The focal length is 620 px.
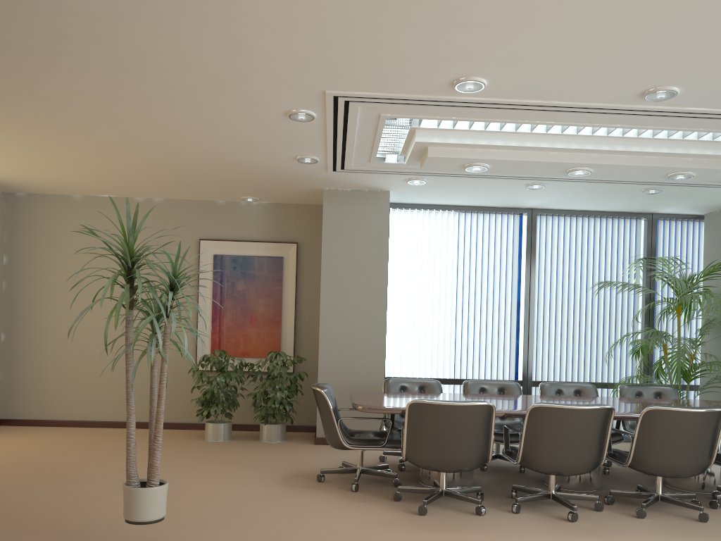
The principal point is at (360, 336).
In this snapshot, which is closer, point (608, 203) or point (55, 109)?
point (55, 109)

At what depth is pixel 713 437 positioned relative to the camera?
457 cm

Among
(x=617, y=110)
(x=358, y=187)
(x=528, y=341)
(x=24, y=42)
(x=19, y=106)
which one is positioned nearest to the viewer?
(x=24, y=42)

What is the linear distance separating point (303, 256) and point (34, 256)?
138 inches

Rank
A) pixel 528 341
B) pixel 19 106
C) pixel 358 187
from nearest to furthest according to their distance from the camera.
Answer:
pixel 19 106 < pixel 358 187 < pixel 528 341

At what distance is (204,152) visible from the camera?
6040 mm

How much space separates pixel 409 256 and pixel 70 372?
4702 mm

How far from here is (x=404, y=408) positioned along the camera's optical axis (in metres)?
4.90

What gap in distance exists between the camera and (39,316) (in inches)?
320

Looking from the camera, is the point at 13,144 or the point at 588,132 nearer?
the point at 588,132

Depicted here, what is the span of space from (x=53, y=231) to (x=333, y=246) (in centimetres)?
379

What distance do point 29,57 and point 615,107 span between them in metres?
4.04

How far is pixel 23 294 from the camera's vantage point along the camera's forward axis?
8.12 meters

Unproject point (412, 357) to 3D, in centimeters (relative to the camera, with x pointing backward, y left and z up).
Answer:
(-817, -69, -28)

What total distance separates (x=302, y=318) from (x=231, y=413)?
157cm

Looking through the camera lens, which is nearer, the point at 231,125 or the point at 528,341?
the point at 231,125

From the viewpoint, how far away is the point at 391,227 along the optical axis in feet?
26.9

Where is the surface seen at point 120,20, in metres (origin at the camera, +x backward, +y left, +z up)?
(-3.51, 1.36, 1.79)

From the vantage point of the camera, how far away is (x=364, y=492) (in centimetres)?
516

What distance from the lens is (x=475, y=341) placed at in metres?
8.21

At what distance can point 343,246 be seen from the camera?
7.38m

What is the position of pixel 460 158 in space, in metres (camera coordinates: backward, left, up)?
(-5.35, -0.86, 1.54)

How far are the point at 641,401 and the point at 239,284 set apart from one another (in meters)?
5.03
